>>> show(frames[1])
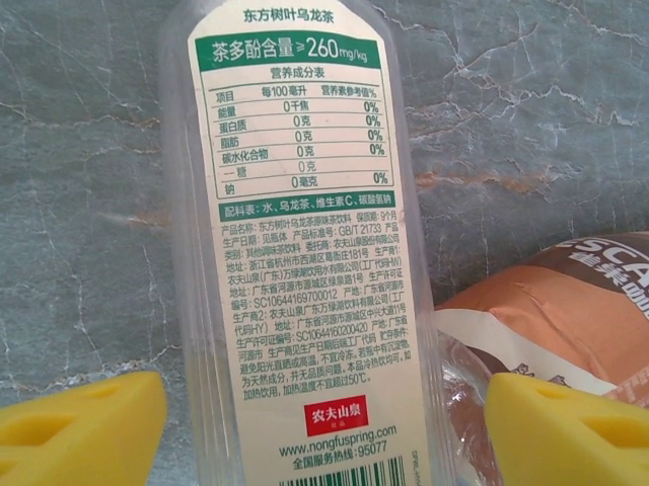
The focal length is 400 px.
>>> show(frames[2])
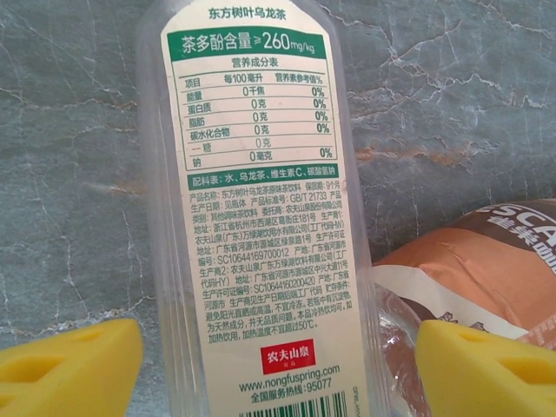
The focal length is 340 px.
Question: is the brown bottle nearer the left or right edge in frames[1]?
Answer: right

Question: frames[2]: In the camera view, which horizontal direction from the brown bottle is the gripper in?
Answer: left

